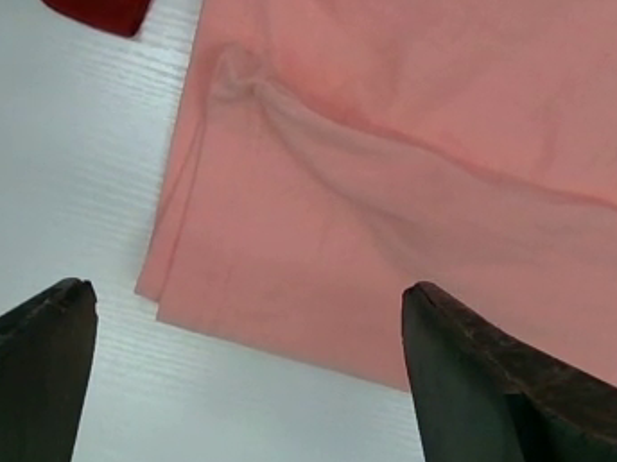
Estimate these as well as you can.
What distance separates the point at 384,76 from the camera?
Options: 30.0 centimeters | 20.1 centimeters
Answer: 30.0 centimeters
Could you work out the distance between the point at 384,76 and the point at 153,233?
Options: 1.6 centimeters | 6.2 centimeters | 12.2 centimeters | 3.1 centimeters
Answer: 12.2 centimeters
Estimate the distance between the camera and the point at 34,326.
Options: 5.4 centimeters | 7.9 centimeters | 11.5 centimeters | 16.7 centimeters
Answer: 11.5 centimeters
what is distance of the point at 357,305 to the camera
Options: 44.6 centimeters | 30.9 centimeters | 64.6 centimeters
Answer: 30.9 centimeters
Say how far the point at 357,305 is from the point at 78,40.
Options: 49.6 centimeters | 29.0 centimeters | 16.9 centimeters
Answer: 16.9 centimeters
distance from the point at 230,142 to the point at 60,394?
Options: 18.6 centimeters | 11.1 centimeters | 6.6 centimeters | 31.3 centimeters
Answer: 18.6 centimeters
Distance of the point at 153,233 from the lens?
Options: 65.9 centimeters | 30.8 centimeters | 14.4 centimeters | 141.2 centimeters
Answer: 30.8 centimeters
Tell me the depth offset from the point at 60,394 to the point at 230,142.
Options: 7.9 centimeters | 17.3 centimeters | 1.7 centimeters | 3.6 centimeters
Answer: 17.3 centimeters
